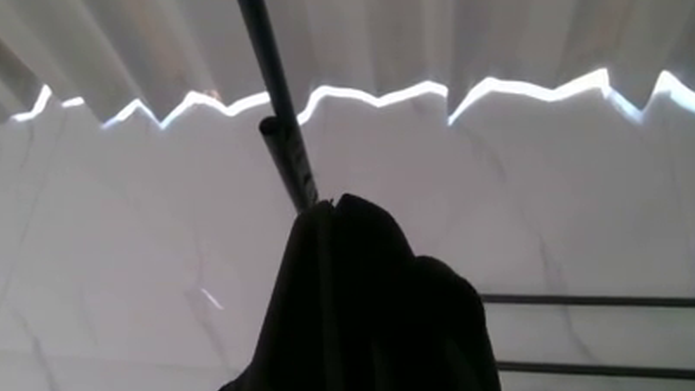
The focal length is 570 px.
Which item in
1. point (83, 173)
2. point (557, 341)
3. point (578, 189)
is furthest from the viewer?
point (83, 173)

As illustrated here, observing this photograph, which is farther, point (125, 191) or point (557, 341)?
point (125, 191)

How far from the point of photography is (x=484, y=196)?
131.5 centimetres

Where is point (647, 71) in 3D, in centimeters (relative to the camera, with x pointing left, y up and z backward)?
(-66.0, 27.1, -132.9)

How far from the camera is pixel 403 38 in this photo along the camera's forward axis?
4.364ft

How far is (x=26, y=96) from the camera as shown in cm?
154.5

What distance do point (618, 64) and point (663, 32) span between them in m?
0.122

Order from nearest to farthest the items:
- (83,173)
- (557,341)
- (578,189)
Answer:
(557,341)
(578,189)
(83,173)

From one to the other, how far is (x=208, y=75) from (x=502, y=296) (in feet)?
2.949

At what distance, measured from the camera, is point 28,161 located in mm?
1490

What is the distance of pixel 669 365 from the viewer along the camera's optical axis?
1.107m

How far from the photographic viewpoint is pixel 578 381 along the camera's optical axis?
3.632 ft

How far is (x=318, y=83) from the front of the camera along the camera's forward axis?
1.464m

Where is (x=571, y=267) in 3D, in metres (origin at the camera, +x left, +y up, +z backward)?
(-0.468, -0.154, -1.220)

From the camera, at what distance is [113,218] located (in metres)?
1.385

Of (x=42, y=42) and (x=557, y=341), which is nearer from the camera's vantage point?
(x=557, y=341)

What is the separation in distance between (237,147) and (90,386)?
2.220 feet

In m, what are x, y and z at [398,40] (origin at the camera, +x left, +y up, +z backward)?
(-0.114, 0.354, -1.336)

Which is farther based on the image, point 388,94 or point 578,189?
point 388,94

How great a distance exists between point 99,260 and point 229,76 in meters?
0.571

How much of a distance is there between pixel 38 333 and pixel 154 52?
742mm

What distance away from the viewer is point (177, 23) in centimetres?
128.9

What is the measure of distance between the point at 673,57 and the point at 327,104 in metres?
0.780
